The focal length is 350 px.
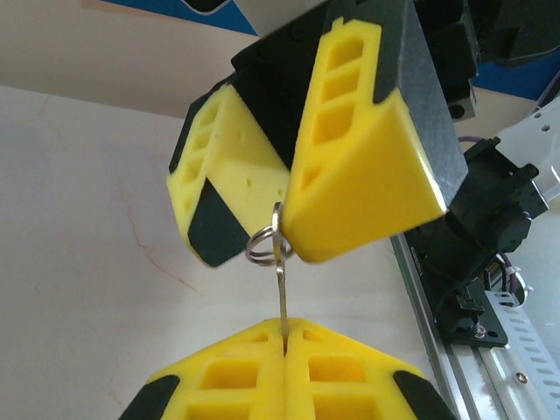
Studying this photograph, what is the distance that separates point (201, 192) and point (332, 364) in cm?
6.1

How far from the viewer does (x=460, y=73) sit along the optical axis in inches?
4.50

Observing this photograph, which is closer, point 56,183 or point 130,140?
point 56,183

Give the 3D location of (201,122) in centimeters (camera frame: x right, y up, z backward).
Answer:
(-2.9, 3.2, -12.7)

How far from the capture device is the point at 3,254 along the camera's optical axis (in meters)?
0.307

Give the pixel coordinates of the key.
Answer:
(283, 293)

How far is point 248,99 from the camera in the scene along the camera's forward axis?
0.130 meters

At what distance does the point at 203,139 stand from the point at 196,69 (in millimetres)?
506

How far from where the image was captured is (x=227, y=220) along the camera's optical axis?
109mm

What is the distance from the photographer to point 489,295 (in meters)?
0.391

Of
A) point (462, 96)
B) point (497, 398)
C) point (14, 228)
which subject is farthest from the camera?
point (14, 228)

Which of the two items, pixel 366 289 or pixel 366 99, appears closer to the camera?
pixel 366 99

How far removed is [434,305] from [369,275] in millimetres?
71

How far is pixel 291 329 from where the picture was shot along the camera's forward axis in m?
0.083

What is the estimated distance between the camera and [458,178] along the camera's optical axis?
9.9 centimetres

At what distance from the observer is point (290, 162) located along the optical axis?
0.144 m

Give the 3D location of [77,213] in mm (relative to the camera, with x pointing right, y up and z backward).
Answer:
(-214, -4, -360)

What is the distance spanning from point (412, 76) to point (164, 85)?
587mm
